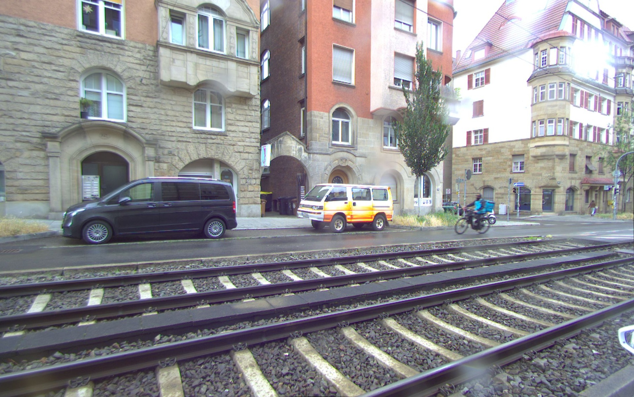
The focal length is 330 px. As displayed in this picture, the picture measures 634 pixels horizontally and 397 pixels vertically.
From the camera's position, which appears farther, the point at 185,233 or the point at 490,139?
the point at 490,139

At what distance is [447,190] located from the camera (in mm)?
39281

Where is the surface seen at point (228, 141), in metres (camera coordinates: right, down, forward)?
(-4.35, -2.70, 15.46)

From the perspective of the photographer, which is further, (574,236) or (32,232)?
(574,236)

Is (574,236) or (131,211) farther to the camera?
(574,236)

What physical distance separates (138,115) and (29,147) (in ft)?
12.5

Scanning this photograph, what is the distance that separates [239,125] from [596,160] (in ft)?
138

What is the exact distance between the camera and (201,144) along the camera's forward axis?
14797 millimetres

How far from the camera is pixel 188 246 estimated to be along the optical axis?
8.57m

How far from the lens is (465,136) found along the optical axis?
39.5 meters

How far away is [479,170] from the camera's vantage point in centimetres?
3806

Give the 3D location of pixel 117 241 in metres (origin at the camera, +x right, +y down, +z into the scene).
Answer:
(-5.73, 1.11, 9.20)

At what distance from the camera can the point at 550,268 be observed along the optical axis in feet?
24.2

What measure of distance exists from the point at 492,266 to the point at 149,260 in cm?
917

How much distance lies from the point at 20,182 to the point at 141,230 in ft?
20.1

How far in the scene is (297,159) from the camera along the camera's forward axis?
17.6 m

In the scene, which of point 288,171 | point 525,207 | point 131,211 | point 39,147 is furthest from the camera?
point 525,207

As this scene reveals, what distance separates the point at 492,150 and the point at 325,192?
102ft

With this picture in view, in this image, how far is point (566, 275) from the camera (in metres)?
6.88

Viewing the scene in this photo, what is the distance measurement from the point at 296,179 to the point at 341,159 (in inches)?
116

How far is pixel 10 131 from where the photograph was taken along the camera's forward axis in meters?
11.5

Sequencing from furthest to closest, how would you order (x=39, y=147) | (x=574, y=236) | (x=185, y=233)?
1. (x=574, y=236)
2. (x=39, y=147)
3. (x=185, y=233)

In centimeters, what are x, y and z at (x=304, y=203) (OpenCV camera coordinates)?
(-62, 10, 1338)
